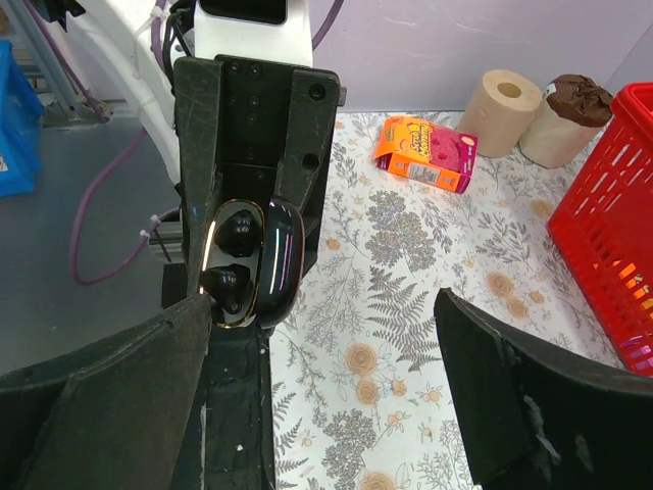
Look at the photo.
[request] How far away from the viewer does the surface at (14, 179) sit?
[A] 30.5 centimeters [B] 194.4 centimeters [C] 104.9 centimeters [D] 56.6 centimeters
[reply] [D]
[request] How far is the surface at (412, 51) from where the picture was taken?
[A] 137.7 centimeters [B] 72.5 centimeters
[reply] [B]
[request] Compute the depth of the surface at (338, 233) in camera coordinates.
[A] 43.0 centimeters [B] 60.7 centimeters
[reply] [B]
